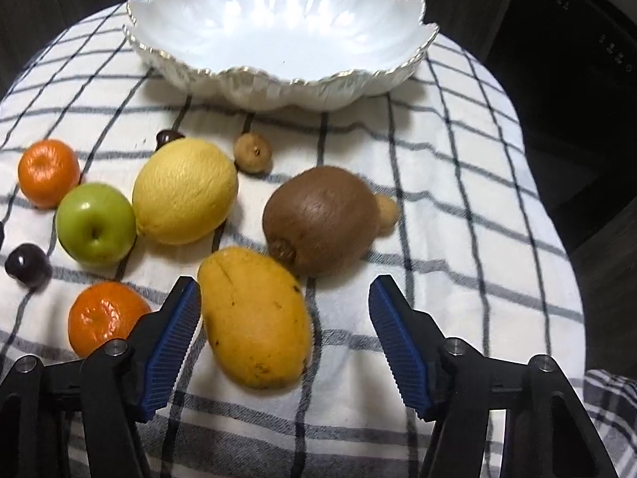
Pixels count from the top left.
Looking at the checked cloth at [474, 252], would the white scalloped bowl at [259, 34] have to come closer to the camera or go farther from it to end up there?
Closer.
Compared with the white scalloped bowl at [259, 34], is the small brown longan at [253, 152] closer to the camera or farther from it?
Closer.
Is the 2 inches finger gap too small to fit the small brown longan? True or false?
False.
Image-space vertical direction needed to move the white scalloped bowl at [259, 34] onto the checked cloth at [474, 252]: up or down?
Down.
